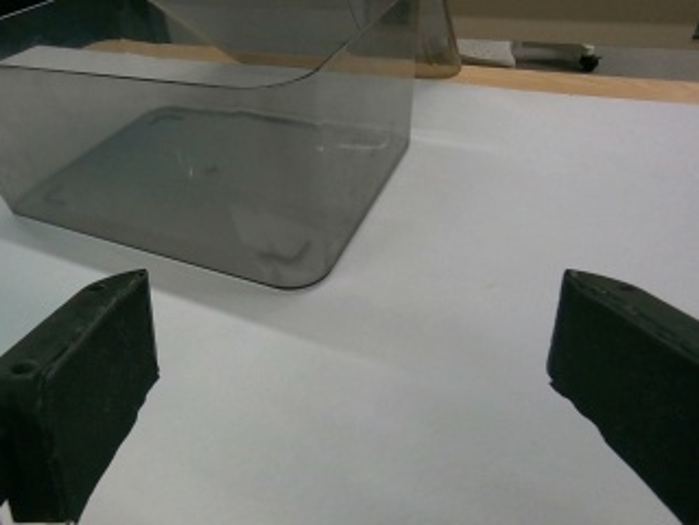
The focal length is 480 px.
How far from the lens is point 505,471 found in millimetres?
157

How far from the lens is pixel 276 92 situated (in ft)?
0.520

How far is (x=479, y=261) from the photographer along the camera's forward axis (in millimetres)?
232

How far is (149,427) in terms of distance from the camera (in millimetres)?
171

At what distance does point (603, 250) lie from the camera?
0.234 m

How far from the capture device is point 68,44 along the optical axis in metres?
0.299

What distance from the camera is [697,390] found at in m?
0.070

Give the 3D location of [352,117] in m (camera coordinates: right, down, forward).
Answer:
(0.001, -0.062, 0.204)

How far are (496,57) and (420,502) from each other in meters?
1.880

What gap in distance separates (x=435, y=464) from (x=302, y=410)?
50 millimetres

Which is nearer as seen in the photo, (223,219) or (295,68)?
(223,219)

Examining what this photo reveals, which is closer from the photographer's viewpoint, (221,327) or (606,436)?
(606,436)

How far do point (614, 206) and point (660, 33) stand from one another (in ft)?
3.902

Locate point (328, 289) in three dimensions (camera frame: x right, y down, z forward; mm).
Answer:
(-10, 13, 221)

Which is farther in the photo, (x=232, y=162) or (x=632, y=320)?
(x=232, y=162)

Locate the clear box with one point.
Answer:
[208, 165]

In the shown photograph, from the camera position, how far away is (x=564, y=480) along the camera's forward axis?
0.155 meters

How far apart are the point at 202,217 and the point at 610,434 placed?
17.2cm
